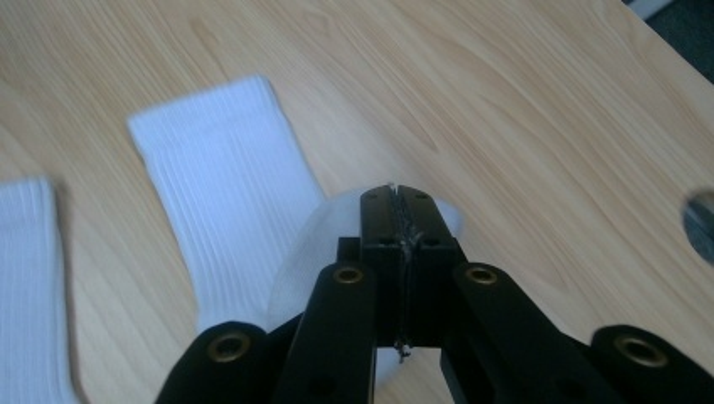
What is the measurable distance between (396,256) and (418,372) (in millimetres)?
113

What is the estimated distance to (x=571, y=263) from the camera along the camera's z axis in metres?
0.194

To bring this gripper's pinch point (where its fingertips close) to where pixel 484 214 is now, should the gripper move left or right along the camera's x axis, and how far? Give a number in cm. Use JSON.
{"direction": "right", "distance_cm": 5.9}

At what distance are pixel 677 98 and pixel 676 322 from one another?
14.5 cm

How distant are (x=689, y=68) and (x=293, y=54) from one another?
0.265 meters

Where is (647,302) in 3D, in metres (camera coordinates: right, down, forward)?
(0.155, 0.054, 0.193)

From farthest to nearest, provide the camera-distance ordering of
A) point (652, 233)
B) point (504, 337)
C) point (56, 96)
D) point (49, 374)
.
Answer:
1. point (652, 233)
2. point (56, 96)
3. point (49, 374)
4. point (504, 337)

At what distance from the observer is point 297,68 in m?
0.204

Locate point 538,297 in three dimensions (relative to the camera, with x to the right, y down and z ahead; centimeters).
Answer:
(9.2, 4.9, 18.5)

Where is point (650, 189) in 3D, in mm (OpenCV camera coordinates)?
(174, -7, 214)

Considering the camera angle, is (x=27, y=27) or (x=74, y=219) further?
(x=27, y=27)

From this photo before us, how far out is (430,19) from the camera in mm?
227

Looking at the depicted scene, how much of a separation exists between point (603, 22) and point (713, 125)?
9.6cm

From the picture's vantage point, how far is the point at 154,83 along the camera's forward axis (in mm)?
189

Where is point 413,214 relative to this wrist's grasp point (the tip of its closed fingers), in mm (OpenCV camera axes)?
(5, -3, -23)

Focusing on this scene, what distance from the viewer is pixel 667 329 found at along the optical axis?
19.1 cm

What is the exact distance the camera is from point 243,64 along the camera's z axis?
19.9 cm

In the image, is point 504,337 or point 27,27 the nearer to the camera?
point 504,337

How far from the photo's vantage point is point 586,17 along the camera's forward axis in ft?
0.811

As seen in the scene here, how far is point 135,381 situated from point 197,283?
4.5 cm

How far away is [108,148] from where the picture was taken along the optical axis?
176 millimetres

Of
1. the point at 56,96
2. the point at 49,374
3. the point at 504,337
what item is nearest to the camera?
the point at 504,337

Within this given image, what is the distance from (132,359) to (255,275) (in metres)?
0.059

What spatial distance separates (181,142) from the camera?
0.586 feet

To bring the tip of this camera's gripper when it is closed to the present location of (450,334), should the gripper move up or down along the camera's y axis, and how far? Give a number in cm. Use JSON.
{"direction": "down", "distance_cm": 2.1}

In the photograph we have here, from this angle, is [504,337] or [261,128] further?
[261,128]

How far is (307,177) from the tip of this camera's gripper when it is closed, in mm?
83
